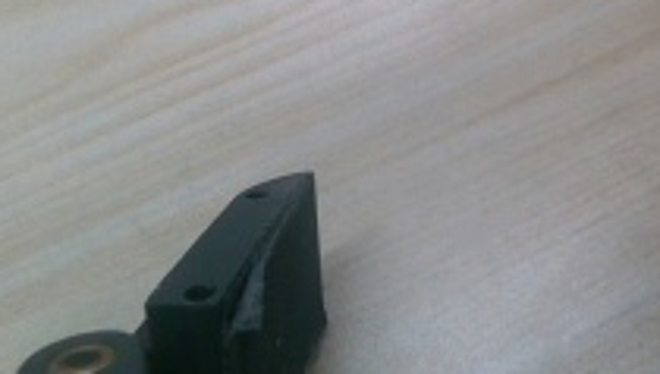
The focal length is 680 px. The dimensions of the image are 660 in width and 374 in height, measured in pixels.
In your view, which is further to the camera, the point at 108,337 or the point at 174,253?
the point at 174,253

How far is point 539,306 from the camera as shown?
10.6cm

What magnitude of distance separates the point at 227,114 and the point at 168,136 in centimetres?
1.1

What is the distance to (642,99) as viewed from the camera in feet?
0.40

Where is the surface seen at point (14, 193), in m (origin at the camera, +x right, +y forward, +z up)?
(-0.055, 0.132, -0.001)

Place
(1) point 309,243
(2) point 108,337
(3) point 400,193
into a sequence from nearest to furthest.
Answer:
(2) point 108,337, (1) point 309,243, (3) point 400,193

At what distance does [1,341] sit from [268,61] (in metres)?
0.07

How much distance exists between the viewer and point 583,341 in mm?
102

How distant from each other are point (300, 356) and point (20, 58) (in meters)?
0.10

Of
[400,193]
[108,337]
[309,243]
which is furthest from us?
[400,193]

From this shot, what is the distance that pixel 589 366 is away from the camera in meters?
0.10

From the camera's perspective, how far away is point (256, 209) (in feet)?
0.28

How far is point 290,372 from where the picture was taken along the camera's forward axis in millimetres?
83

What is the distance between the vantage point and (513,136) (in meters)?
0.12

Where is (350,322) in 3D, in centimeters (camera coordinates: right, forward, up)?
(0.4, 11.0, -2.1)

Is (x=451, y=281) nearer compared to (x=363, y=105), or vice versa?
(x=451, y=281)

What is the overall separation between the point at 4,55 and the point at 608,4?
4.88 inches

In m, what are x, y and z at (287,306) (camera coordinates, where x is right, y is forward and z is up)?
(-0.005, 0.082, -0.014)

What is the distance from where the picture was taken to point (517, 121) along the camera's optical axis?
124mm

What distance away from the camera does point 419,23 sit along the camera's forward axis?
0.14 metres

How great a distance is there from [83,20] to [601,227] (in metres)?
0.11

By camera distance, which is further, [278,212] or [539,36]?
[539,36]

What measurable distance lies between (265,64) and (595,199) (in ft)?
0.23
